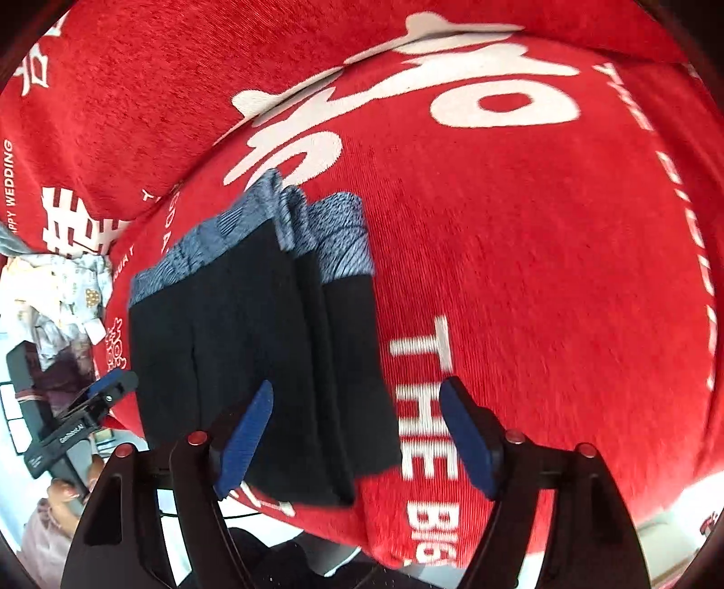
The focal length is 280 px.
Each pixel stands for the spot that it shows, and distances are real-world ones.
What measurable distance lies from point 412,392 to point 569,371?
4.13 inches

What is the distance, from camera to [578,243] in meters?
0.13

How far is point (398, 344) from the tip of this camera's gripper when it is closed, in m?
0.06

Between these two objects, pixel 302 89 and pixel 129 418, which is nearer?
pixel 302 89

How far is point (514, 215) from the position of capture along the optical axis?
5.95 inches

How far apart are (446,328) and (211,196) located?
326 mm

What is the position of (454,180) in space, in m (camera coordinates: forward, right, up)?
(0.170, 0.068, 0.089)

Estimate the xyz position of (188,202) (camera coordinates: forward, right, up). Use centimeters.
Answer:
(34.5, -25.2, 16.0)

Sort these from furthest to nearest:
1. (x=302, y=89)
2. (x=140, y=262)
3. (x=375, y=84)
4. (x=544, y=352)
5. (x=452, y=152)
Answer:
(x=140, y=262) > (x=302, y=89) > (x=375, y=84) > (x=452, y=152) > (x=544, y=352)

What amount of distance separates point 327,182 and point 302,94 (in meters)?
0.16

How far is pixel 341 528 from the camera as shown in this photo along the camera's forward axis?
0.21 meters

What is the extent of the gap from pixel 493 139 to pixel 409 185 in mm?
76

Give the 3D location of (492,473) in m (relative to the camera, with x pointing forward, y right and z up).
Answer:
(0.062, 0.039, -0.047)

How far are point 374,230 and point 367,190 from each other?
33 millimetres

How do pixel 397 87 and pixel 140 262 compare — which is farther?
pixel 140 262

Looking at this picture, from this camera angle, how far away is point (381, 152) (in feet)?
0.64

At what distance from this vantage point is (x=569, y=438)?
12.8 cm

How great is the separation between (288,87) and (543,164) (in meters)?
0.26

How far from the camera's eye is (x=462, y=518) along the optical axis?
0.487ft

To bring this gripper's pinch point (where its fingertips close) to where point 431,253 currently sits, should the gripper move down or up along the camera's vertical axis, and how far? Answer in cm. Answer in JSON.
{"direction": "up", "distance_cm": 7.2}

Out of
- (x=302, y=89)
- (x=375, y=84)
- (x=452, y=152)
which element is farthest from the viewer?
(x=302, y=89)

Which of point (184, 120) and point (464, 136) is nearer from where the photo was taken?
point (464, 136)

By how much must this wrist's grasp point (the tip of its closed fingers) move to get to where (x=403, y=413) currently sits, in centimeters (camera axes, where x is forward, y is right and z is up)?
(4.7, 3.1, -3.4)

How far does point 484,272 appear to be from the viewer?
0.16m

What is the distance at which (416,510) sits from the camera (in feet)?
0.54

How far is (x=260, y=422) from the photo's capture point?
98 millimetres

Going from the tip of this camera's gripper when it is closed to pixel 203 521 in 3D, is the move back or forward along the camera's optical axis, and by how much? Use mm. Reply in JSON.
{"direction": "back", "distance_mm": 87}
